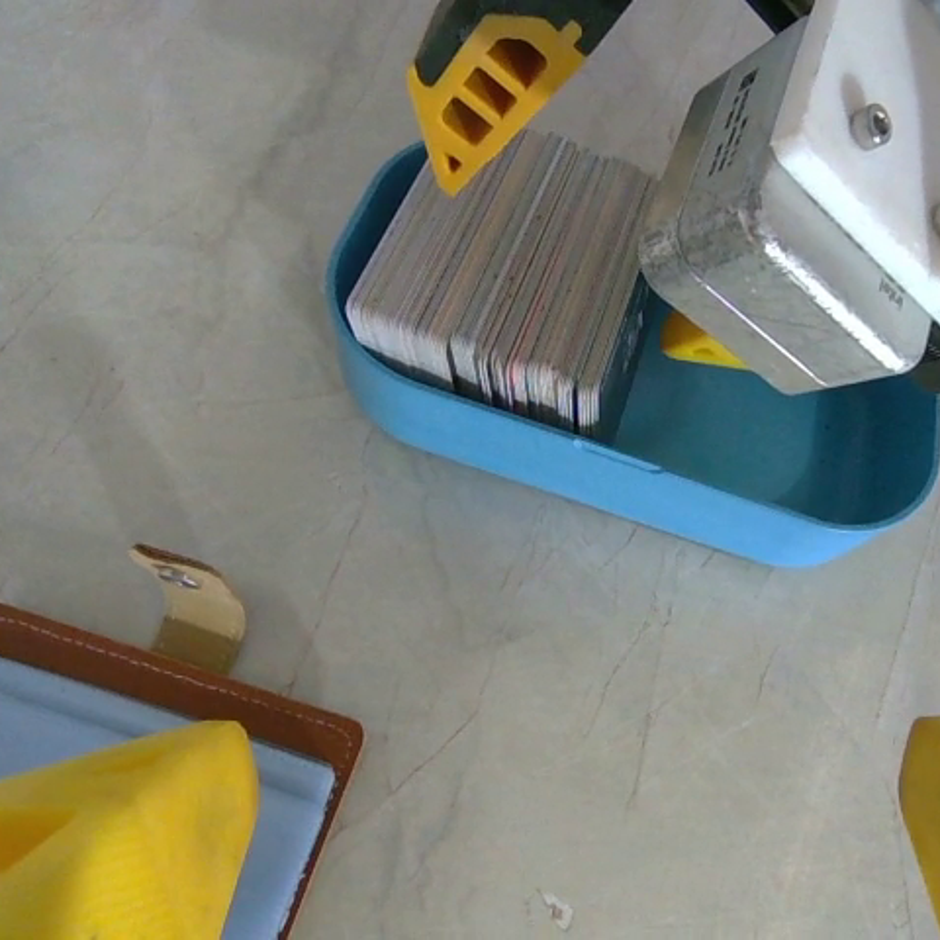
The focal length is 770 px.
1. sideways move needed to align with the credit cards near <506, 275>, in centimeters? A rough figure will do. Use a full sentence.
The lateral move that lines the hand up with the credit cards near <506, 275> is 2cm to the left.
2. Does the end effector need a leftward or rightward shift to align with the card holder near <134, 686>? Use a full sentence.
Relative to my fingers, the card holder near <134, 686> is on my left.
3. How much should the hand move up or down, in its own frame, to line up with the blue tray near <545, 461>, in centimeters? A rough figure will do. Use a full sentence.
In the gripper's own frame, the vertical correction needed to align with the blue tray near <545, 461> is 2cm down.
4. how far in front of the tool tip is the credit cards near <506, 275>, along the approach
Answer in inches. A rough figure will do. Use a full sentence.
The approach depth from the fingertips to the credit cards near <506, 275> is about 6in.
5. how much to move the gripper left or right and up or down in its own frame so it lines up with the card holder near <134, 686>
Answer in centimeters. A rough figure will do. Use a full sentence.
The sideways and vertical offset from the gripper's axis to the card holder near <134, 686> is 11cm to the left and 6cm down.
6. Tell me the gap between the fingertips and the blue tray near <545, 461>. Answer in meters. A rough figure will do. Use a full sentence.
Distance from the claw tips to the blue tray near <545, 461> is estimated at 0.13m.
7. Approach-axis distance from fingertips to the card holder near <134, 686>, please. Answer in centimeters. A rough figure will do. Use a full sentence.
The remaining forward travel before the fingers are even with the card holder near <134, 686> is 8cm.
